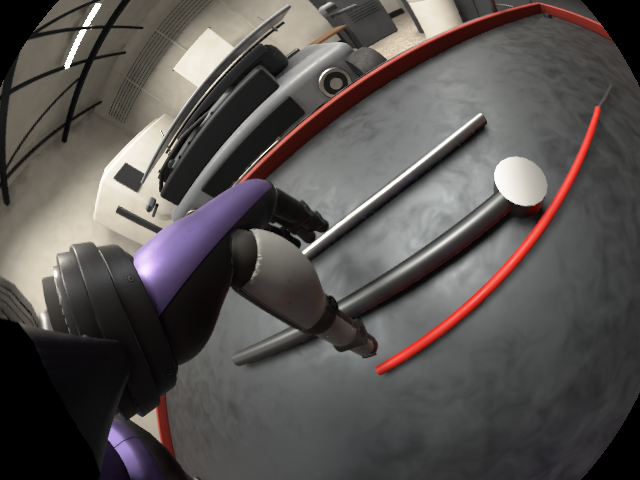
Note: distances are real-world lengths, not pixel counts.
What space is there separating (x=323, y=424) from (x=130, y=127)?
7.55 meters

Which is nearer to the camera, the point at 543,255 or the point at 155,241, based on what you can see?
the point at 155,241

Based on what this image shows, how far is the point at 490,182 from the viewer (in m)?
0.26

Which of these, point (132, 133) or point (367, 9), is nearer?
point (367, 9)

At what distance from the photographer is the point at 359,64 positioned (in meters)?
1.35

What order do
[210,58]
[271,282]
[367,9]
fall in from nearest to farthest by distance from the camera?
[271,282] → [367,9] → [210,58]

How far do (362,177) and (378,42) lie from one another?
458.3cm

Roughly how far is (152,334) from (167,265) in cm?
3.1

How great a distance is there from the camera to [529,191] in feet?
0.62

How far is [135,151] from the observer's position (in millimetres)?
2619

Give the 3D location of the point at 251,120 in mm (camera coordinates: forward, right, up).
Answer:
(1771, -662, 1155)

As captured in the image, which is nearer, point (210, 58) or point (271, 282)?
point (271, 282)

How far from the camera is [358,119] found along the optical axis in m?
0.54

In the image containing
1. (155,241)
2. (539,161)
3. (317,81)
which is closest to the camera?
(155,241)

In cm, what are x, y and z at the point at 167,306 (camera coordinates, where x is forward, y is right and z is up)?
(7.1, -6.4, -2.8)

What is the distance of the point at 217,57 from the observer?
3.11 meters

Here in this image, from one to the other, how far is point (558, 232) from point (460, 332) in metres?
0.21

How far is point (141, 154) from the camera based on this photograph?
2730 millimetres

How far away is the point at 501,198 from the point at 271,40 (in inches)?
240.75

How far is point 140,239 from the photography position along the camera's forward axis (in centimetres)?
293.6

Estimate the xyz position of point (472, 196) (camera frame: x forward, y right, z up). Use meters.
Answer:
(0.278, 0.245, 0.070)

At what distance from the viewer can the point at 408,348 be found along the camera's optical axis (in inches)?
9.66

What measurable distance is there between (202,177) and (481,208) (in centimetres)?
248.1
